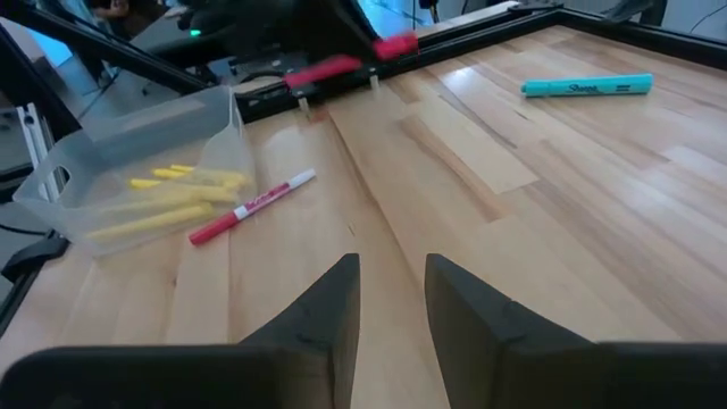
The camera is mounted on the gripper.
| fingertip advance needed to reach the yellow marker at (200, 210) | 25 centimetres |
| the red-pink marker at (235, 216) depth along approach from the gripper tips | 23 centimetres |
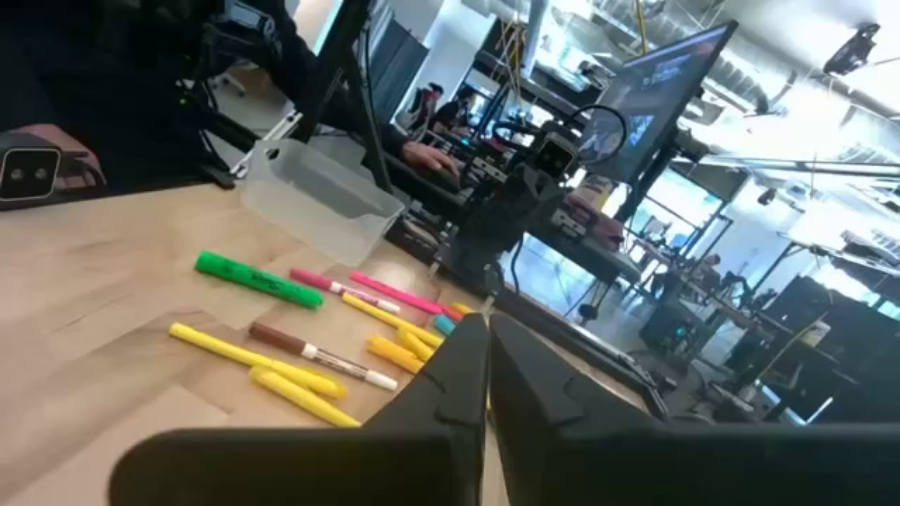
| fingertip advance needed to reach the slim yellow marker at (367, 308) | 37 centimetres |
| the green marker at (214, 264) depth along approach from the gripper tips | 29 centimetres |
